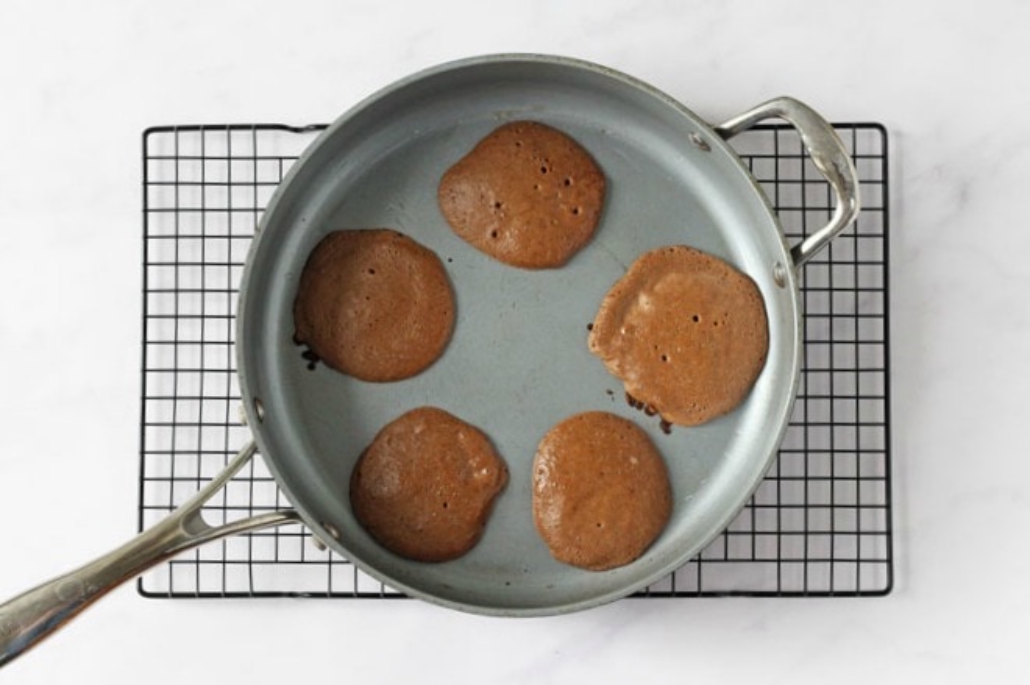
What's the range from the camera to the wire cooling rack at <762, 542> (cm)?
I'd say 90.5 cm.
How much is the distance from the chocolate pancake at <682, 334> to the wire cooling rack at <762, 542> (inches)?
Roughly 4.9 in in a straight line.
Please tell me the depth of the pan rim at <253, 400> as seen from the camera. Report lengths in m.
0.849 m, roughly.
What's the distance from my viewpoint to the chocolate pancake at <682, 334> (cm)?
I'd say 88.2 cm.
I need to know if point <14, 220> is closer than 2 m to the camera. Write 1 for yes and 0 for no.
1
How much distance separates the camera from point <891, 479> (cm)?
Its depth is about 91.2 cm.
